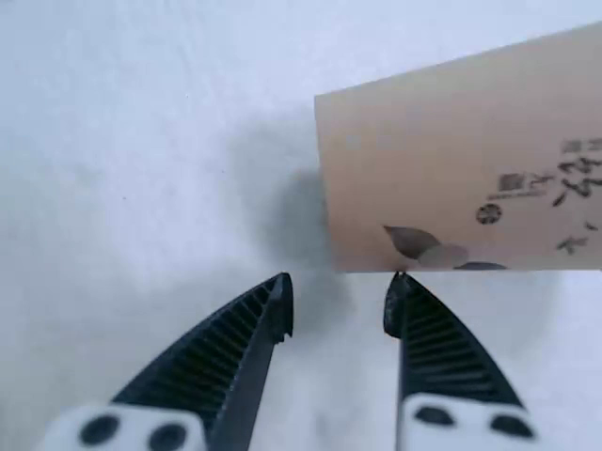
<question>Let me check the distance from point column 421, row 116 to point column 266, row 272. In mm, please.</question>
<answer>approx. 77 mm</answer>
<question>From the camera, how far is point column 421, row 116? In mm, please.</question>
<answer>approx. 101 mm</answer>
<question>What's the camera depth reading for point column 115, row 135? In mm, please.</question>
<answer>approx. 158 mm</answer>
